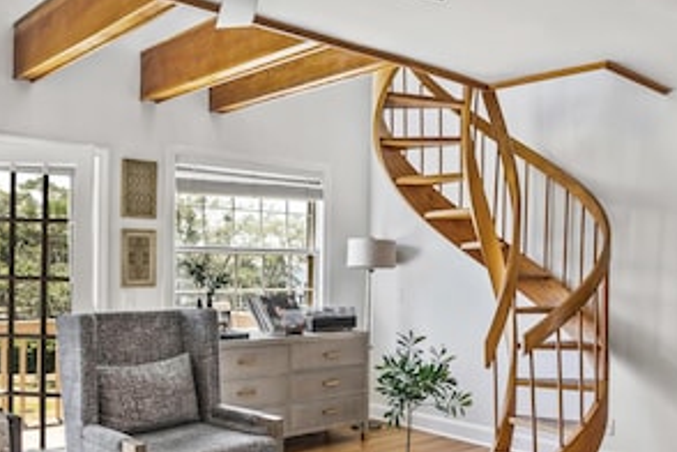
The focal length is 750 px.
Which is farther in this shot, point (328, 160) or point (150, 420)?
point (328, 160)

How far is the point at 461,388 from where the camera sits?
5.45 metres

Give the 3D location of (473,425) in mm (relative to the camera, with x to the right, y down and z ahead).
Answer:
(1005, 1482, 5390)

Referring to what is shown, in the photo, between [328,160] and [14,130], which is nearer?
[14,130]

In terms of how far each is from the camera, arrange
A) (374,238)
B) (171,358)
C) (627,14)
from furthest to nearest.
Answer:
(374,238) → (171,358) → (627,14)

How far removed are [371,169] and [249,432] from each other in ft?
10.8

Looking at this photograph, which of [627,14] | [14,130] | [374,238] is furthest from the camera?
[374,238]

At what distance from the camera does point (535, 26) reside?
336 cm

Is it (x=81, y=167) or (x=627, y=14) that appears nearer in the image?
(x=627, y=14)

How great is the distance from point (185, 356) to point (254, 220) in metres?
2.08

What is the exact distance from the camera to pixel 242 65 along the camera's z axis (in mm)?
4128

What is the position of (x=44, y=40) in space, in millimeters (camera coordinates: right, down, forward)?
(-1492, -941, 4122)

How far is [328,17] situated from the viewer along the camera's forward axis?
340 centimetres

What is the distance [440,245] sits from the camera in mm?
5680

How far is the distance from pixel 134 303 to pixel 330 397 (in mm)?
1525

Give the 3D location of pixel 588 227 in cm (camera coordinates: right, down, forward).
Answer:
(160, 1, 464)

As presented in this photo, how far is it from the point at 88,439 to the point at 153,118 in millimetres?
2371

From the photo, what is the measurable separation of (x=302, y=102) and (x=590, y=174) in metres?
2.31

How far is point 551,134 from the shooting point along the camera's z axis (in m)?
4.95

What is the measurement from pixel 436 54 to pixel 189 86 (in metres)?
1.52

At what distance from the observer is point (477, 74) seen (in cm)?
423

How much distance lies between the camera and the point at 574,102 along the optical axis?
190 inches

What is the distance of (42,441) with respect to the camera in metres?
4.46
